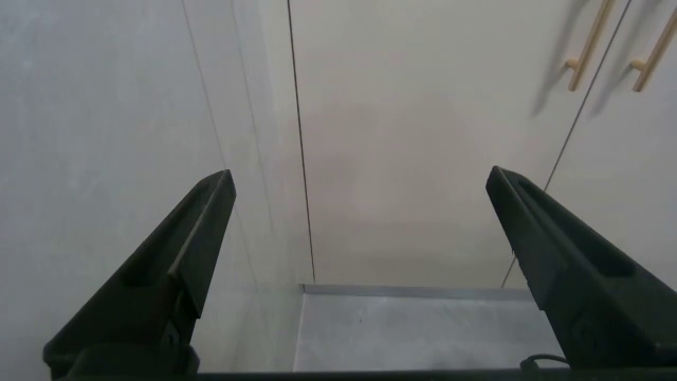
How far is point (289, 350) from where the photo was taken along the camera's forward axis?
0.664 metres

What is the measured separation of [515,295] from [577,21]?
633 millimetres

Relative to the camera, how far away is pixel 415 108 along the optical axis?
52.8cm

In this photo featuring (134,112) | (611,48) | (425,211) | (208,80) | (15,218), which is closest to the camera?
(15,218)

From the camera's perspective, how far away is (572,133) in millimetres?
535

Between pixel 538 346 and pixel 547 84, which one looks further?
pixel 538 346

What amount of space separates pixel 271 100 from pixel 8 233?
434mm

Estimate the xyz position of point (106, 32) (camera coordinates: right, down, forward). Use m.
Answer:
(-0.115, -0.080, 0.169)

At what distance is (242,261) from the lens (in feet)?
1.256

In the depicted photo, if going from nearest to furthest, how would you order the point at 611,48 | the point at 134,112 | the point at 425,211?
the point at 134,112 < the point at 611,48 < the point at 425,211

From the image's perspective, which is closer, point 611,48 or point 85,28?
point 85,28

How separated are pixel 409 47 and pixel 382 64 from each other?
0.043 meters

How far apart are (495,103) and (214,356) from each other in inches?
19.38

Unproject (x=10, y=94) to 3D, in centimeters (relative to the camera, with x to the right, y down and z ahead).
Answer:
(-11.9, -3.6, 12.3)

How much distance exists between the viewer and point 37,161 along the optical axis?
0.134 m

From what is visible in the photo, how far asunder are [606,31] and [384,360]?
0.682 metres

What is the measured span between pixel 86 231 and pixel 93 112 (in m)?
0.056

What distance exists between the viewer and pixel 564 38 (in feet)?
1.469

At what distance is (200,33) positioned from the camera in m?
0.272

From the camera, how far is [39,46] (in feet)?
0.441

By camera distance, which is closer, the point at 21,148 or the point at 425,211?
the point at 21,148

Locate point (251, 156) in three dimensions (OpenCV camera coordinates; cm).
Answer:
(-10.3, -4.6, 41.2)

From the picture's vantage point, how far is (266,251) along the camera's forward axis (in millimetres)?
490
